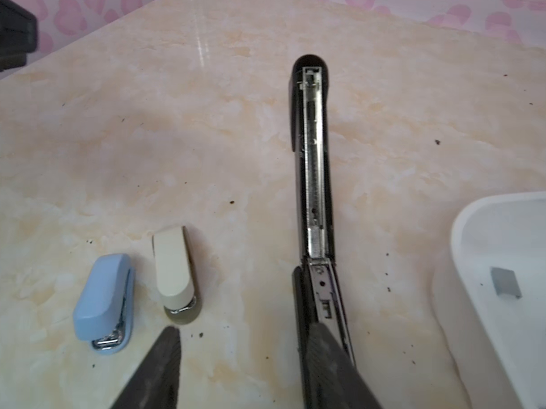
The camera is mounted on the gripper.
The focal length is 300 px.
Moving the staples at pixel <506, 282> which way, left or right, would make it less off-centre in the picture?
Left
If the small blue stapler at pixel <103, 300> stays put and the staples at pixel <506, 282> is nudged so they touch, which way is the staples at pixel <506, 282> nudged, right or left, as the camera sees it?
Left
